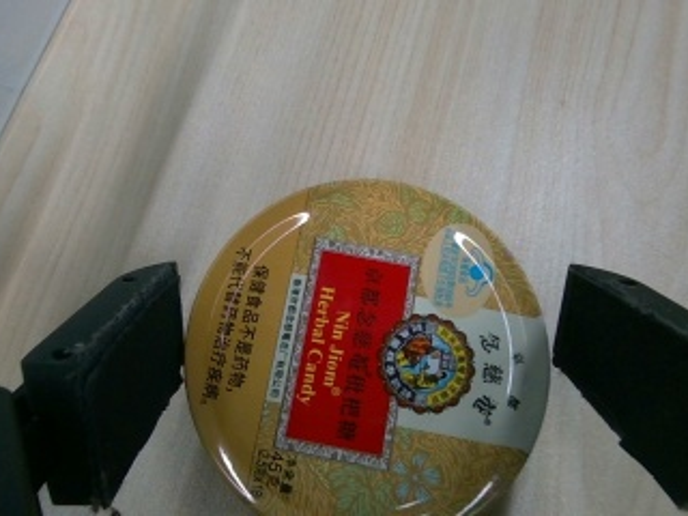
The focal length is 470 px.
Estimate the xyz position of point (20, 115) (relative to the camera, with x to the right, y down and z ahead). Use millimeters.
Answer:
(-89, -39, 124)

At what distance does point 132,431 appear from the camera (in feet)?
0.233

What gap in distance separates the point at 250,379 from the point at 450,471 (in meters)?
0.040

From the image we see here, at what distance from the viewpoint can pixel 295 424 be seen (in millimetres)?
86

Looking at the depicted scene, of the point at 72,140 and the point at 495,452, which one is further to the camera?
the point at 72,140

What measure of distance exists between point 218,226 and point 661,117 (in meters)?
0.125

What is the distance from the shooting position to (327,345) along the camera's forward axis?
0.293 ft

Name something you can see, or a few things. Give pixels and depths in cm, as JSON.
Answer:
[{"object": "round herbal candy tin", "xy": [368, 349], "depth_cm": 8.9}]

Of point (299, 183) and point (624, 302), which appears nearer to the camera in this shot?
point (624, 302)

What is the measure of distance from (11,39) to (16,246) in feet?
0.203

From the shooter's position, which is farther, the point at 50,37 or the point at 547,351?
the point at 50,37

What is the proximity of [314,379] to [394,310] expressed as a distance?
0.020 m

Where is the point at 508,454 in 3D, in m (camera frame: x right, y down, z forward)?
(0.030, 0.036, 0.086)

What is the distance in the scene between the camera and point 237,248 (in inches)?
3.67

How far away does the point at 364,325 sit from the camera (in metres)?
0.090

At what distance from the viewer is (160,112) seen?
126mm

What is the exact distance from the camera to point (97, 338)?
0.212 feet

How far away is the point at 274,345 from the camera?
0.089 m
